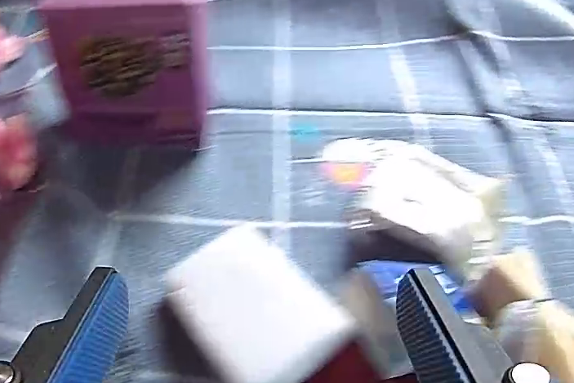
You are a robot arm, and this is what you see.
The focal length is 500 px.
Which of the two, the purple carton @ (129,27) or the white sponge block @ (264,326), is longer in real life?
A. the white sponge block B. the purple carton
Answer:
B. the purple carton
Which way sideways should the purple carton @ (129,27) move so that it sits halfway across the photo horizontally?
A. right B. left
Answer:
A. right
In image coordinates, is the purple carton @ (129,27) located right or left of the white sponge block @ (264,326)?
A. left B. right
Answer:
A. left
To put the white sponge block @ (264,326) at the purple carton @ (129,27), which way in the frame must it move? Pick up or down.
A. down B. up
Answer:
B. up
